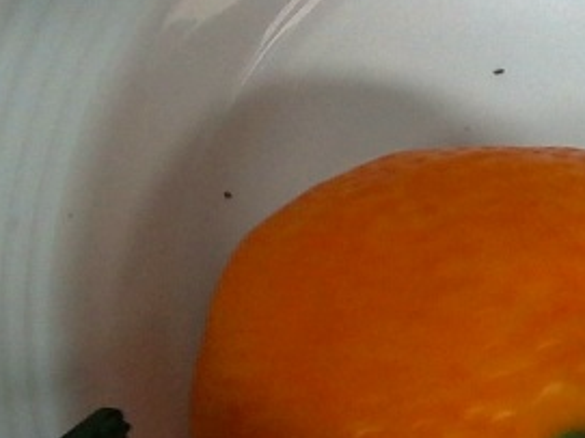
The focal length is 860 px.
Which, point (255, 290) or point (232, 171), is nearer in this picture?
point (255, 290)

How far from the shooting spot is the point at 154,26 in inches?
4.41

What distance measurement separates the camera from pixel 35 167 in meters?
0.106

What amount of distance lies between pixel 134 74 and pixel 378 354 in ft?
0.163

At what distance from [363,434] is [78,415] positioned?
0.044m

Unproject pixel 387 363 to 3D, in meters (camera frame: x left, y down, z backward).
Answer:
(-0.009, 0.014, -0.084)

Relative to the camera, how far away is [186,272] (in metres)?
0.126

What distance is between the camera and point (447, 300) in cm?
8.5

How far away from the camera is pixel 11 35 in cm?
10.4

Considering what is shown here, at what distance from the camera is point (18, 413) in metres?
0.104

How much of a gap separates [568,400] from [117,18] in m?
0.069

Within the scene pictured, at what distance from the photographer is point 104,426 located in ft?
0.307

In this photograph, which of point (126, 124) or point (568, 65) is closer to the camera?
point (126, 124)

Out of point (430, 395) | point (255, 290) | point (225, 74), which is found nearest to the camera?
point (430, 395)

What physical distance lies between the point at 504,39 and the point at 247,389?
0.077 m

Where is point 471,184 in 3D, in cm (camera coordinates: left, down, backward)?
(-2.0, -0.4, -9.5)

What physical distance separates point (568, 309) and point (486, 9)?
71mm

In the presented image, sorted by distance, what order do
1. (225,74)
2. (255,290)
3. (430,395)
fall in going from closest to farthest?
1. (430,395)
2. (255,290)
3. (225,74)

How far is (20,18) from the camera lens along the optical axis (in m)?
0.104

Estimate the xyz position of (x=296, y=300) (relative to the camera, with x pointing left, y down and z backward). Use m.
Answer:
(-0.001, 0.009, -0.095)

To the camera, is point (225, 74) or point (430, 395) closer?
point (430, 395)

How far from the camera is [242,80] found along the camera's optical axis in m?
0.126
